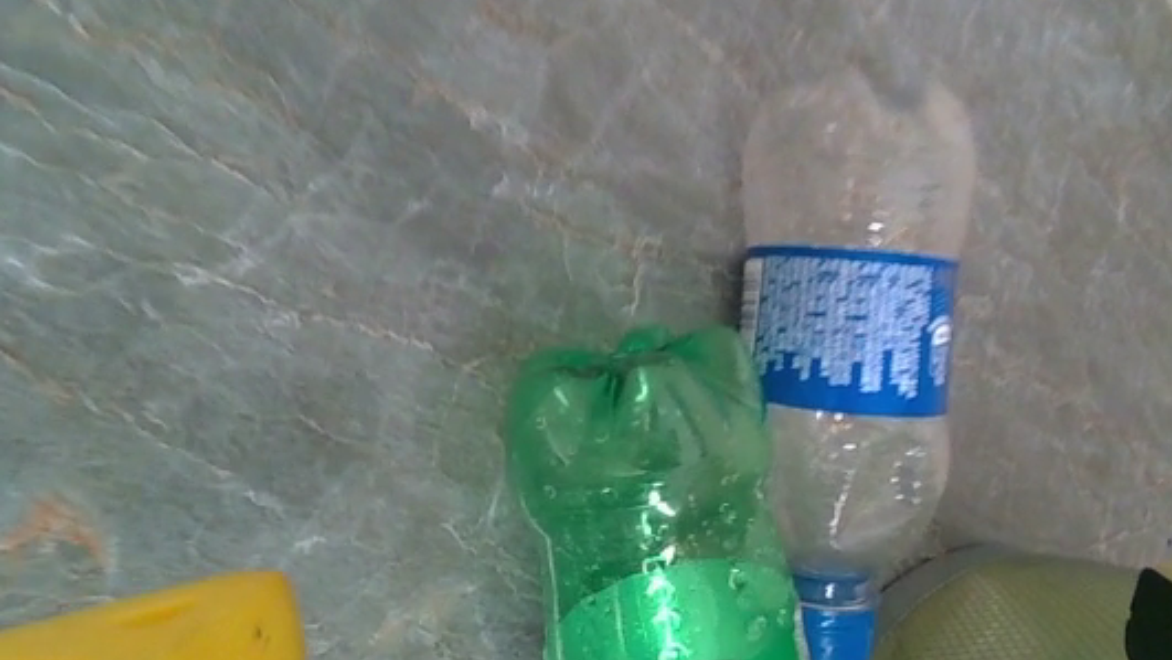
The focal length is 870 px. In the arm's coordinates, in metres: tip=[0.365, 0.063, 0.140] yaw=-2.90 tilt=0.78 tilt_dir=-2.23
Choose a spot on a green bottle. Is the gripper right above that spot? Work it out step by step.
Green bottle: pixel (663, 610)
Where the gripper would land: (364, 449)
Error right in the picture ≈ 0.045 m
Error up in the picture ≈ -0.032 m
Picture right, in the arm's axes = (cos(yaw), sin(yaw)) = (cos(-2.90), sin(-2.90)) = (-0.971, -0.239)
Picture up, in the arm's axes = (-sin(yaw), cos(yaw)) = (0.239, -0.971)
Move = error right * picture right + error up * picture up = 0.045 * (-0.971, -0.239) + (-0.032) * (0.239, -0.971) = (-0.051, 0.020) m
Target = tip + move = (0.365, 0.063) + (-0.051, 0.020) = (0.314, 0.083) m
Distance to move = sqrt((-0.051)^2 + 0.020^2) = 0.055 m
Lined up (within 0.02 m)? 0.055 >= 0.02, so no
